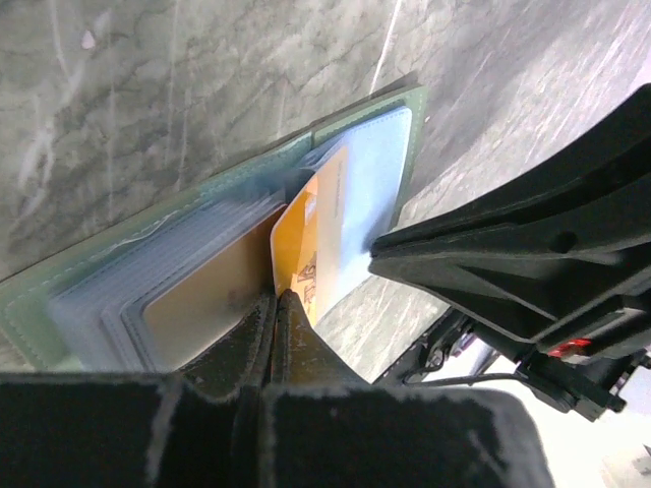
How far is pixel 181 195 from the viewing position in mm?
119

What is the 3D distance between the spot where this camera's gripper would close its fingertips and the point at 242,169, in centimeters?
4.6

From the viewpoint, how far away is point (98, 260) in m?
0.108

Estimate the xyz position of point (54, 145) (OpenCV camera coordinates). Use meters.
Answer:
(-0.057, -0.021, 0.089)

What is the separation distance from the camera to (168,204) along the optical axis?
117 mm

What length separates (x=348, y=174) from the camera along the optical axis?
0.542 feet

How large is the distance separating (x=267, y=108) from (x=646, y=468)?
1012mm

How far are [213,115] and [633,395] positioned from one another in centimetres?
42.8

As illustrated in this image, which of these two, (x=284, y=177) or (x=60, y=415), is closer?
(x=60, y=415)

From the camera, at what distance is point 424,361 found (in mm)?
452

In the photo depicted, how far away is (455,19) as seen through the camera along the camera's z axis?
0.174 meters

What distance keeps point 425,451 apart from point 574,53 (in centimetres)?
33.6

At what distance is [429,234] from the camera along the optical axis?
0.634 feet

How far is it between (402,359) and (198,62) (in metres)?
0.358

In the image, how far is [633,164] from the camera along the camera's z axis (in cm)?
15.4

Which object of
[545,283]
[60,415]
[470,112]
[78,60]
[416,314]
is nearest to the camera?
[60,415]

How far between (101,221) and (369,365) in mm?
276

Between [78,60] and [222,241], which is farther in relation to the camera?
[222,241]

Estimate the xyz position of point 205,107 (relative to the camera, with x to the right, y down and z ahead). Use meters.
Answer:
(-0.031, -0.035, 0.112)

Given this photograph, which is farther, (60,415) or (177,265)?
(177,265)

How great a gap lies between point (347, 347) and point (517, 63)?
0.192m

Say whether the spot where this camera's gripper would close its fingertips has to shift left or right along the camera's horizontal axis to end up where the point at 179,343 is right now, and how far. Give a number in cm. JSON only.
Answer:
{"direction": "left", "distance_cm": 2.7}

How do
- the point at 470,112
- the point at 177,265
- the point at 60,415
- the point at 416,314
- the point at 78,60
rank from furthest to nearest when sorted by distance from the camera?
the point at 416,314 → the point at 470,112 → the point at 177,265 → the point at 78,60 → the point at 60,415

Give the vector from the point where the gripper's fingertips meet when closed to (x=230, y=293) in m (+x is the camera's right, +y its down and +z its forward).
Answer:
(-0.013, -0.004, -0.018)

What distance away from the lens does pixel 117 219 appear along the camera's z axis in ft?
0.362

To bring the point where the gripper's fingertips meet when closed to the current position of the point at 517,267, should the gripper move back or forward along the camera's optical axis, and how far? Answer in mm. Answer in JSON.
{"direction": "forward", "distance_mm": 36}

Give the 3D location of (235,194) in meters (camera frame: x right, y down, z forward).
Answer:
(-0.027, -0.015, 0.131)
